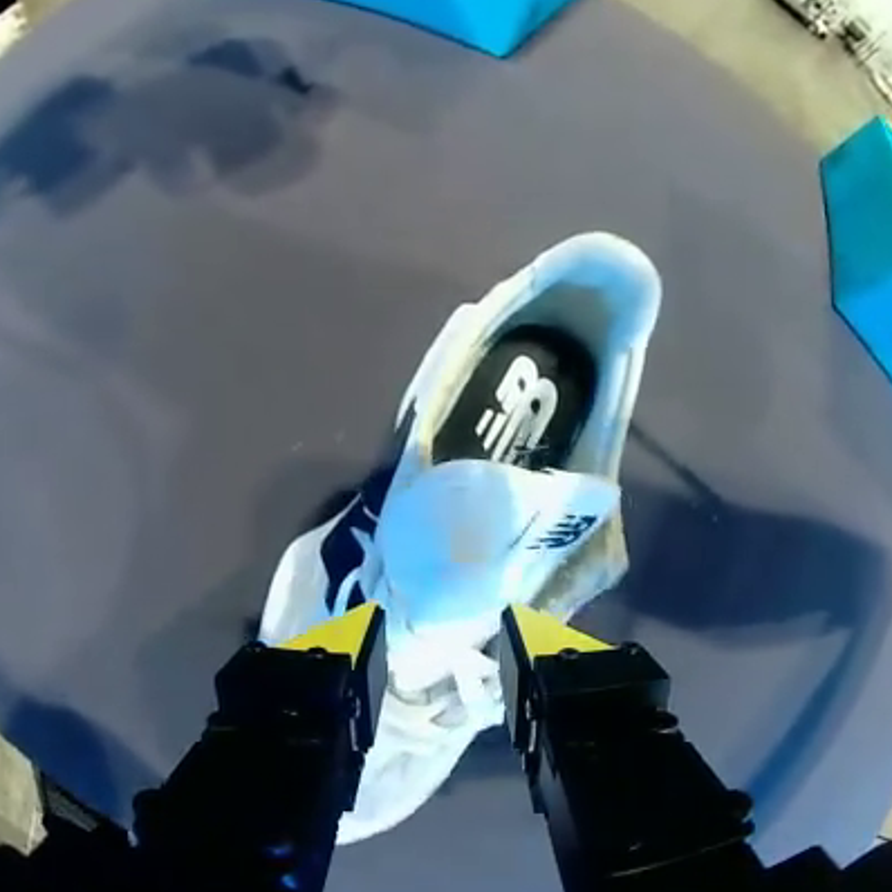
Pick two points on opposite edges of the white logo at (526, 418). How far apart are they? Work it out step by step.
Actual size: about 2.5 cm
Edges: (498, 402), (545, 429)
Apparent size = sqrt((545 - 498)^2 + (429 - 402)^2) = 54 px
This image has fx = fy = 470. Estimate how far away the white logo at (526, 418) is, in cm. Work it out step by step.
Depth = focal length * actual size / apparent size = 470 * 2.5 / 54 = 21.8 cm
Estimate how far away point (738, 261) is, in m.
0.328
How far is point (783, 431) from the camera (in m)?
0.307
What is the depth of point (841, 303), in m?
0.349
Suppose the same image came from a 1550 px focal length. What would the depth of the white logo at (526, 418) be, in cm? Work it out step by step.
Depth = focal length * actual size / apparent size = 1550 * 2.5 / 54 = 71.8 cm
